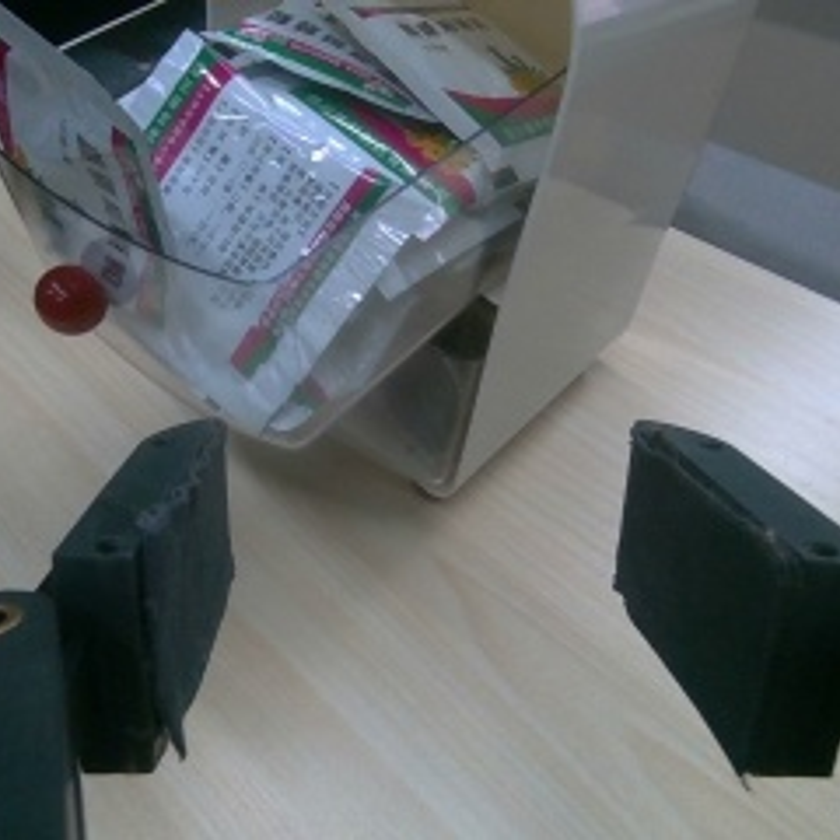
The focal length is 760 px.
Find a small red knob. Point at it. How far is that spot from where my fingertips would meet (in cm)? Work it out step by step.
Where the fingertips would meet: pixel (415, 478), depth: about 11.2 cm
Small red knob: pixel (71, 299), depth: about 18.3 cm
Ahead = object depth - fingertip depth = 18.3 - 11.2 = 7.1 cm
Right of the fingertips: about -7.7 cm
Down from the fingertips: about -3.8 cm
Distance = sqrt(ahead^2 + right^2 + down^2) = sqrt(7.1^2 + (-7.7)^2 + (-3.8)^2) = 11.1 cm
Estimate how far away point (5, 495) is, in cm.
28.3
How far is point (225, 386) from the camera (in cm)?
19.2
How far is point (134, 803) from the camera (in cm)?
20.9
